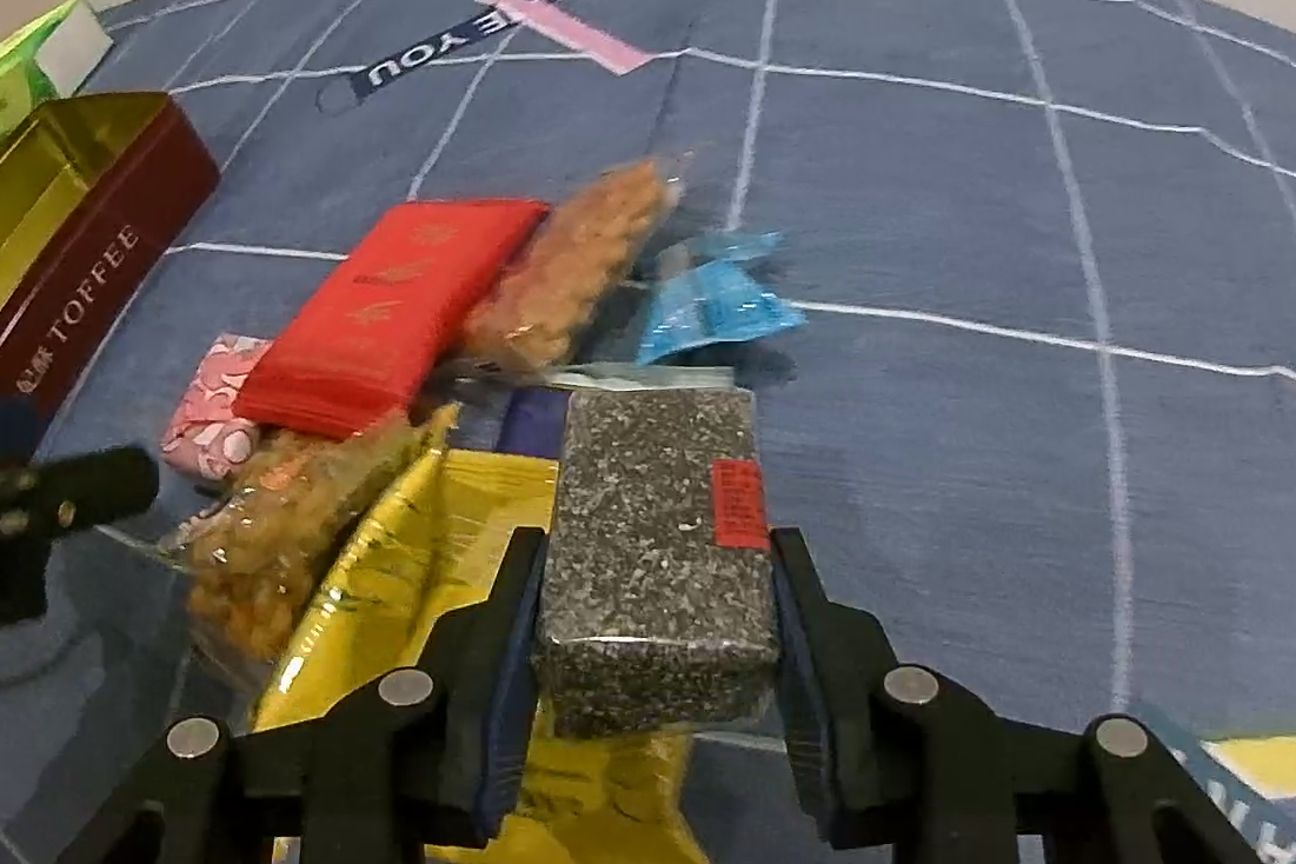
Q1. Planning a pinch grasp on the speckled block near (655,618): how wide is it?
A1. About 3 centimeters

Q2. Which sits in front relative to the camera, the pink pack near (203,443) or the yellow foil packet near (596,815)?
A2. The yellow foil packet

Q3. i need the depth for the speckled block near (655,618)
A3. About 10 centimeters

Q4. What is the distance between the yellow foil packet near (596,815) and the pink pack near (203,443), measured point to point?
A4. About 15 centimeters

